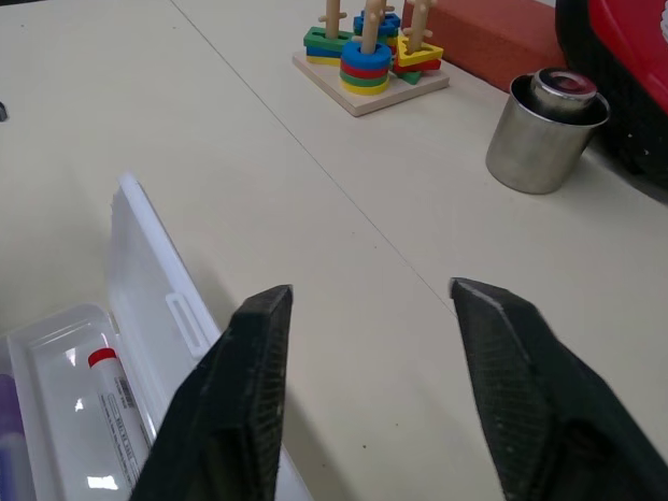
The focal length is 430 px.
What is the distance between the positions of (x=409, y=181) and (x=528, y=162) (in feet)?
0.310

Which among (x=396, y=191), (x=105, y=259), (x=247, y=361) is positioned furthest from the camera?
(x=396, y=191)

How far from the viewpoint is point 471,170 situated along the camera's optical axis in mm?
369

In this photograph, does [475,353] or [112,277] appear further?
[112,277]

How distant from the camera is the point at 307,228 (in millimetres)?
310

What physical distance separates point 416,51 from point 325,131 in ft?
0.438

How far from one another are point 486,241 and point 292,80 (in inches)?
10.39

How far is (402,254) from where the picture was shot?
11.88 inches

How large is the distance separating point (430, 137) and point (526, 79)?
0.091 meters

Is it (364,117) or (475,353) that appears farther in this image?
(364,117)

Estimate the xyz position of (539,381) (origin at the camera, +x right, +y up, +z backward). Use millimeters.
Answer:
(31, -20, -63)

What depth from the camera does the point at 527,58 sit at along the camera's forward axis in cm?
42.2

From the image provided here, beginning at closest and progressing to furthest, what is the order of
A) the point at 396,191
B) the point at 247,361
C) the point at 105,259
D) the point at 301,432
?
the point at 247,361
the point at 301,432
the point at 105,259
the point at 396,191

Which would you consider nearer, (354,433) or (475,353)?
(475,353)

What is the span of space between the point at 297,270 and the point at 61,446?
157 millimetres

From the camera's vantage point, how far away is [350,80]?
406 mm

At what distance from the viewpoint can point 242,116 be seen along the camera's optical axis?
39.5cm

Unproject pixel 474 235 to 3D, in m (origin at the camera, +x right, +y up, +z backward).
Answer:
(0.106, 0.011, -0.319)

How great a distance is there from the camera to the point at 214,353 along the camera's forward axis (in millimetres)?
73

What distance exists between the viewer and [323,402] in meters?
0.227

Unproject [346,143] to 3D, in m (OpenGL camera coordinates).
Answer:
(0.011, 0.095, -0.380)

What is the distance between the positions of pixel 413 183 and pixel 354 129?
0.278 feet

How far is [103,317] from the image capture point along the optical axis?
0.245 m
